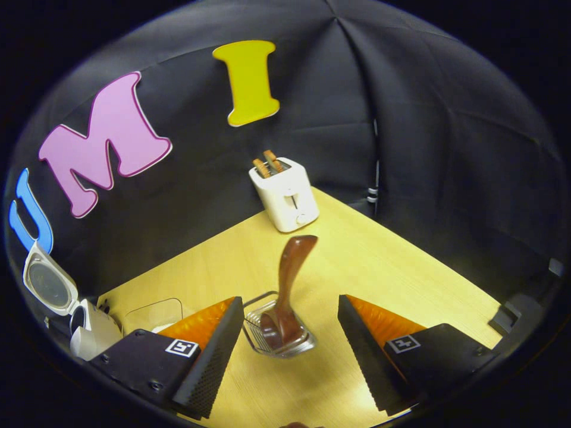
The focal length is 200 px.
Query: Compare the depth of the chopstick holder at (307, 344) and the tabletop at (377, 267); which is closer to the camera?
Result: chopstick holder
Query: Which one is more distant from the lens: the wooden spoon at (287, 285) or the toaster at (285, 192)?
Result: toaster
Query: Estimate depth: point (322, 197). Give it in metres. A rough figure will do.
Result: 0.59
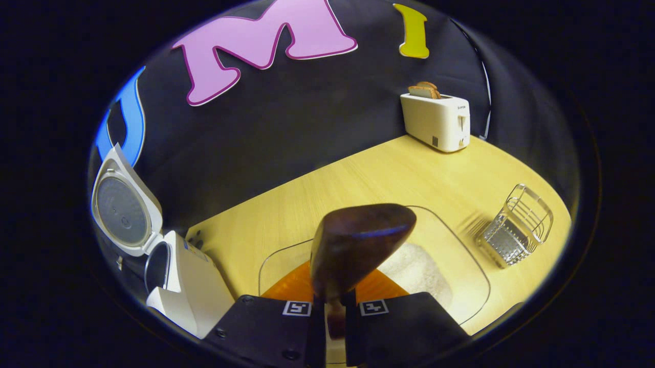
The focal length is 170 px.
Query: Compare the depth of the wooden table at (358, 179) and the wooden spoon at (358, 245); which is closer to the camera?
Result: wooden spoon
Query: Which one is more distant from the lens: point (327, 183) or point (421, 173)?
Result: point (327, 183)
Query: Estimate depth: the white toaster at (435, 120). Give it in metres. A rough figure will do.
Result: 0.32
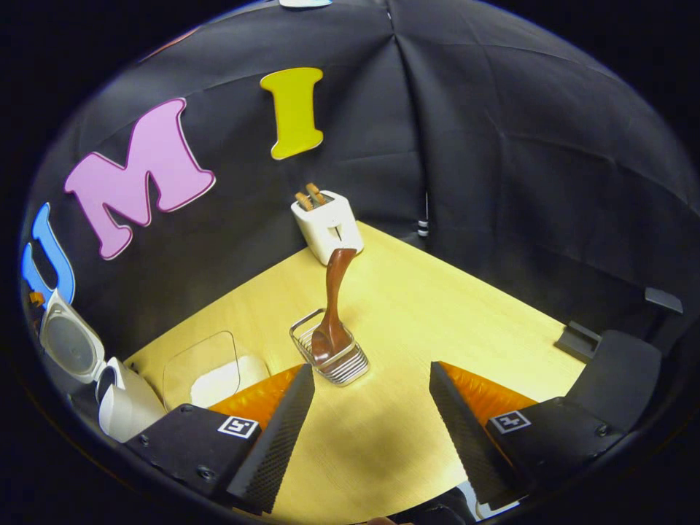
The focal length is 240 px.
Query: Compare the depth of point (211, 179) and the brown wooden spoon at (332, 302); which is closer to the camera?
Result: brown wooden spoon at (332, 302)
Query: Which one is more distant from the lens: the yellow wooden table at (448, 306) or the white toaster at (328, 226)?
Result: white toaster
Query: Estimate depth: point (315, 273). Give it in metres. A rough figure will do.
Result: 0.61
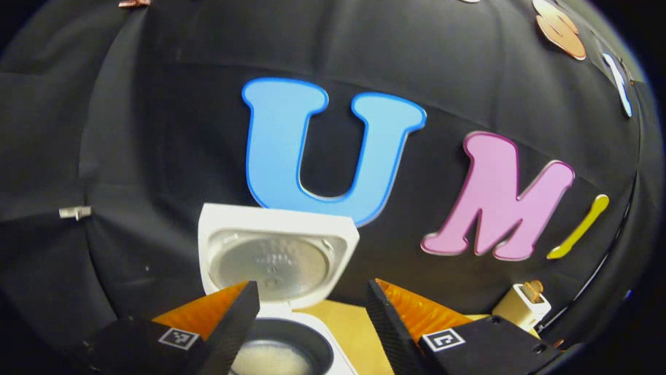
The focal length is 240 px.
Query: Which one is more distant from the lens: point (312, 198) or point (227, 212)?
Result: point (312, 198)
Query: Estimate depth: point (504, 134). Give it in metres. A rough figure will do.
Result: 0.35
